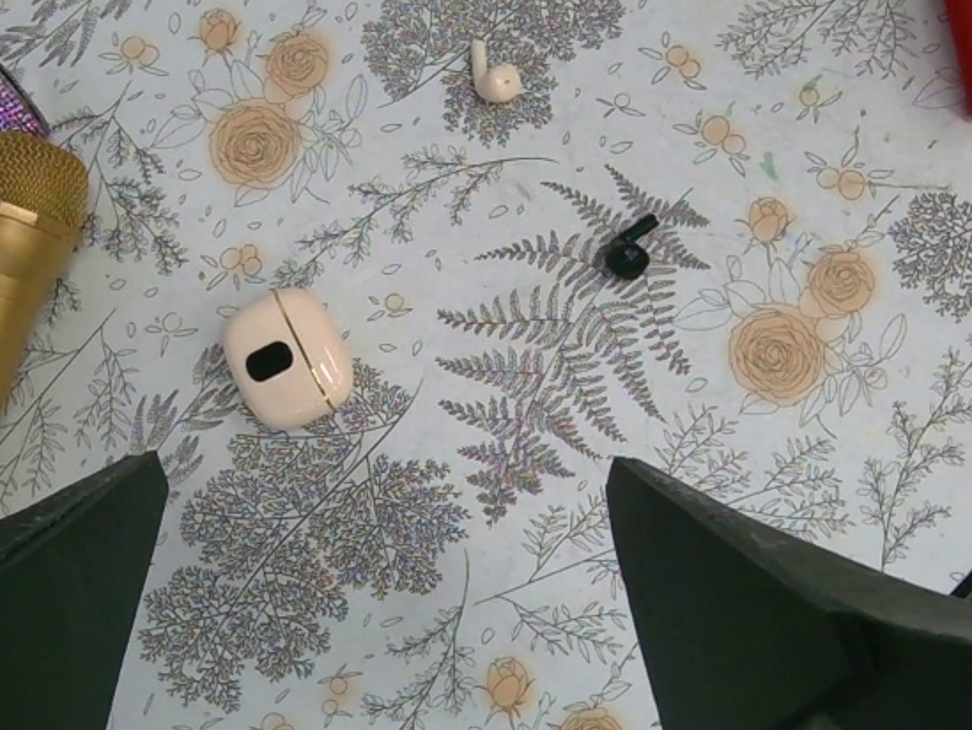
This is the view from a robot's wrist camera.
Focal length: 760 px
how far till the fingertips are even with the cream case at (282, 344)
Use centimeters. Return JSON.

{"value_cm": 11.9}

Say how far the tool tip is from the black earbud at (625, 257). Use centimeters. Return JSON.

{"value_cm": 19.9}

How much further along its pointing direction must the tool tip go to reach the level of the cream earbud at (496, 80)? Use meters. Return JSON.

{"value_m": 0.217}

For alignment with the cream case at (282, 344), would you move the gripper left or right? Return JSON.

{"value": "left"}

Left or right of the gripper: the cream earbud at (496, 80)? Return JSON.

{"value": "right"}

